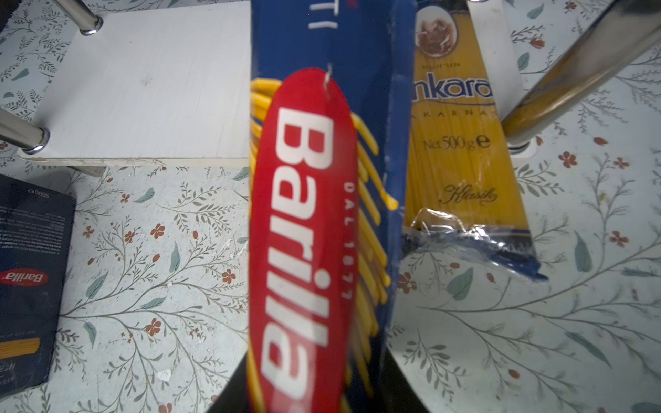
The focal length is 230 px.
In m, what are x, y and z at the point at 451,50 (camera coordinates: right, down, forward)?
(0.106, -0.113, 0.185)

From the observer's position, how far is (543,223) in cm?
22.2

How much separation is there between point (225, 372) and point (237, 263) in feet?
0.308

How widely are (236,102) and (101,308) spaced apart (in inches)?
9.99

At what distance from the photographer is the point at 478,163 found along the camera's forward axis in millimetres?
155

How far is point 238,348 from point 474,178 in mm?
242

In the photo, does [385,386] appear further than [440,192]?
No

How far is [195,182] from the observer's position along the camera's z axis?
28.4 cm

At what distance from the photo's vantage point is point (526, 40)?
11.30 inches

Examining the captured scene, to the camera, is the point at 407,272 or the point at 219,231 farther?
the point at 219,231

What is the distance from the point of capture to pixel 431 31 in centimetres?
19.3

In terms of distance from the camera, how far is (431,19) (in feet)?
0.644

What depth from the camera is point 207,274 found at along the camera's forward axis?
0.813 ft

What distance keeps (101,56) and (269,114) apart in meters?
0.357

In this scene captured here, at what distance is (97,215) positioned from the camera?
287 millimetres

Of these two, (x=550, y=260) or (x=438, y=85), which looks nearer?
(x=438, y=85)

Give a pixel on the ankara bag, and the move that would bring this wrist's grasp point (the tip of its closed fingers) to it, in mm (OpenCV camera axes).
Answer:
(461,143), offset (101, -89, 66)

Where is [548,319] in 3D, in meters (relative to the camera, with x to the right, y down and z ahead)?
(0.198, 0.095, 0.199)
